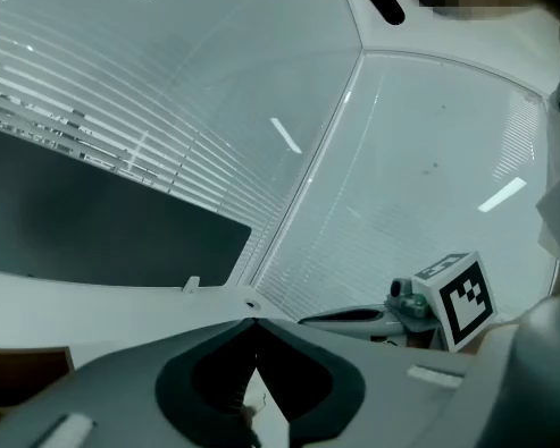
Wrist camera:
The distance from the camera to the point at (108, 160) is 22 centimetres.
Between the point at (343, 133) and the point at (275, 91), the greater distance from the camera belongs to the point at (343, 133).
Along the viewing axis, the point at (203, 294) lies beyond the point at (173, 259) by 10 centimetres.
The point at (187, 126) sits 33 centimetres from the camera.
